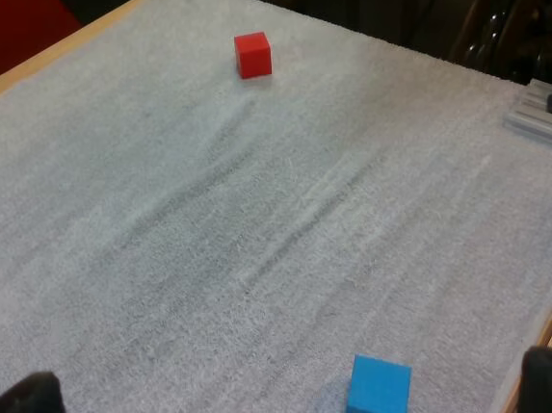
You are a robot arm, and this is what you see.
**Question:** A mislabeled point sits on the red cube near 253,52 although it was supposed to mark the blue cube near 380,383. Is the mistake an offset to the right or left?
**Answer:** left

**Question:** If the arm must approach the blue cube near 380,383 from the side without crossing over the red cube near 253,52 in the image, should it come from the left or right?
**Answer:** right

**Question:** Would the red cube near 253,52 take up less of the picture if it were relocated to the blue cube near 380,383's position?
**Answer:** no

